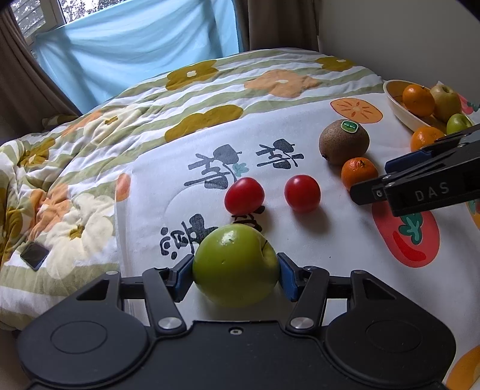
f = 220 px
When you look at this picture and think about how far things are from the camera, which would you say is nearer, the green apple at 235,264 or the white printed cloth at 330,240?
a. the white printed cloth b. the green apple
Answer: b. the green apple
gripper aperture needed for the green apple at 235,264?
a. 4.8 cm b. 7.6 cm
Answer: a. 4.8 cm
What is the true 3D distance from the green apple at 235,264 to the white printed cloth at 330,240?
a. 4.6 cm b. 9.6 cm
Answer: b. 9.6 cm
